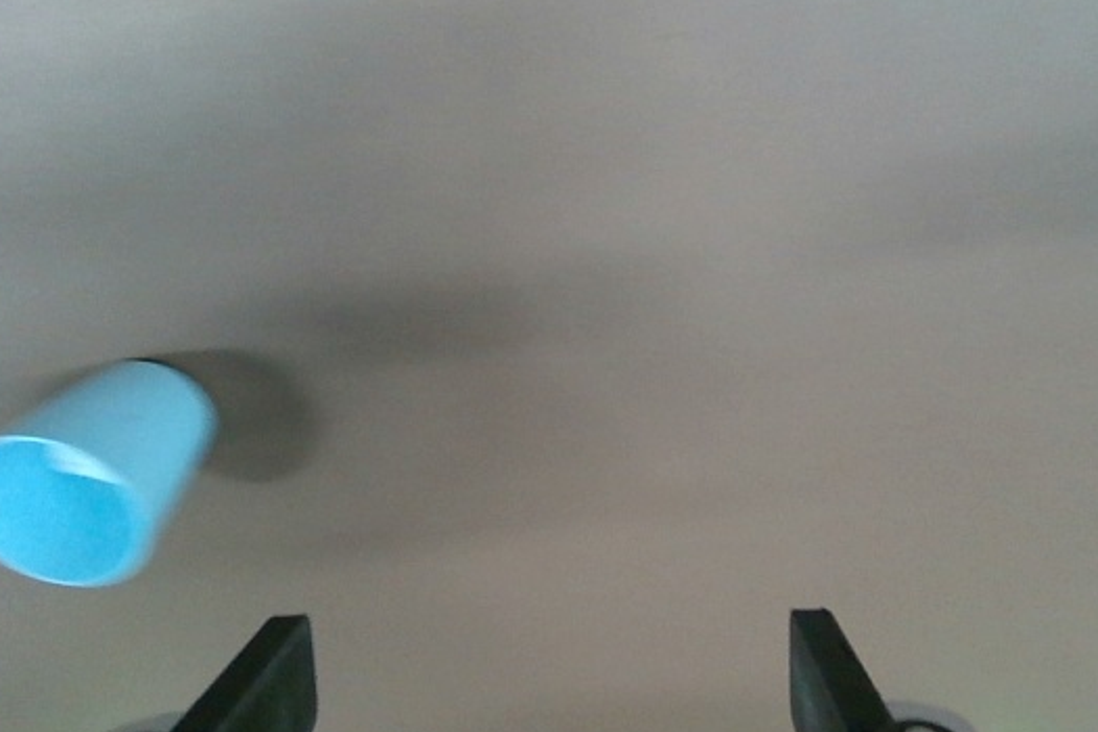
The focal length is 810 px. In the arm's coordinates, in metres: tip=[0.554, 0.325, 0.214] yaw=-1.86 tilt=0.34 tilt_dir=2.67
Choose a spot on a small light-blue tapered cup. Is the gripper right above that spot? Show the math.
Small light-blue tapered cup: at (67, 496)
Going straight down, the gripper lands at: (610, 251)
Gap right in the image: about -0.234 m
Gap up in the image: about -0.093 m
Image right, in the arm's axes = (cos(yaw), sin(yaw)) = (cos(-1.86), sin(-1.86)) = (-0.285, -0.958)
Image up, in the arm's axes = (-sin(yaw), cos(yaw)) = (0.958, -0.285)
Move = gap right * image right + gap up * image up = -0.234 * (-0.285, -0.958) + (-0.093) * (0.958, -0.285) = (-0.022, 0.251) m
New position = tip + move = (0.554, 0.325) + (-0.022, 0.251) = (0.532, 0.576) m
Distance to move = sqrt((-0.022)^2 + 0.251^2) = 0.252 m
Lined up (within 0.02 m)? 0.252 >= 0.02, so no
